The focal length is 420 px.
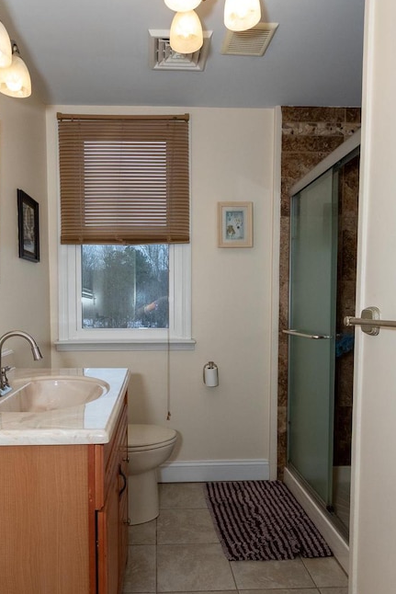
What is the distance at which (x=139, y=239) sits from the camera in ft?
8.21

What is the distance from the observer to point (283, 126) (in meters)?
2.60

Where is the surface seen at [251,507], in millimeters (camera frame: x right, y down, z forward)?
(286, 1138, 2228)

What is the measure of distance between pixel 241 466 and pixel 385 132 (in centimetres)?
202

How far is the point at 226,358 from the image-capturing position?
2.60 meters

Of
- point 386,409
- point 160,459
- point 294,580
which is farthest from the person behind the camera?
point 160,459

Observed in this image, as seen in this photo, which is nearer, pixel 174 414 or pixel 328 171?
pixel 328 171

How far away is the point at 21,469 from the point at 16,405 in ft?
1.66

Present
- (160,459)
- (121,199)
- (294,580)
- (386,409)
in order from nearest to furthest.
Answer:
(386,409) < (294,580) < (160,459) < (121,199)

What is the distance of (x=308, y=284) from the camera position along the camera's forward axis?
7.75 feet

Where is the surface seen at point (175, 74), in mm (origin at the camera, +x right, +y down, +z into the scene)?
(-116, -1099, 2173)

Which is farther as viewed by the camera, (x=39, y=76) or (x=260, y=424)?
(x=260, y=424)

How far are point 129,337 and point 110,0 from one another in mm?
1629

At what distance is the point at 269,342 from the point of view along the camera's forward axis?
2.63 meters

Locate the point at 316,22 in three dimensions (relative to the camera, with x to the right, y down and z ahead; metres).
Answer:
(0.48, -1.11, 1.85)

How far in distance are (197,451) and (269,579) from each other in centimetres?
97

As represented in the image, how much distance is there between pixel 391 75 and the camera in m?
1.29

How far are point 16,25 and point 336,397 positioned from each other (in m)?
2.20

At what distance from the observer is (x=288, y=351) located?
2590 millimetres

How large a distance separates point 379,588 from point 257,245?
1.82 meters

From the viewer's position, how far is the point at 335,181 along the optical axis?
82.1 inches

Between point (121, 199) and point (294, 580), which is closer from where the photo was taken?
point (294, 580)

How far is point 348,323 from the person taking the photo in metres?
1.36
